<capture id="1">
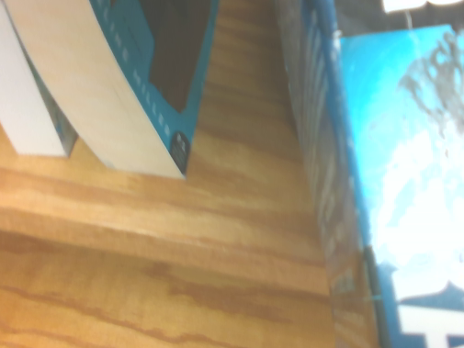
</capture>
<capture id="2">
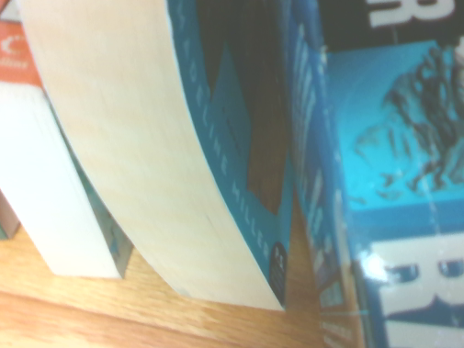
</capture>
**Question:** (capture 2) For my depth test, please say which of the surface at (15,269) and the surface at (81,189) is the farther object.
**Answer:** the surface at (15,269)

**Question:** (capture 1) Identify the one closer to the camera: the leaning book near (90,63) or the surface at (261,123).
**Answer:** the leaning book near (90,63)

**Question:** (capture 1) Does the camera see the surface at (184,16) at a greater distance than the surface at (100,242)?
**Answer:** yes

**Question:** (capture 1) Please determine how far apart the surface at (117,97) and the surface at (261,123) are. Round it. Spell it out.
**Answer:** nine centimetres

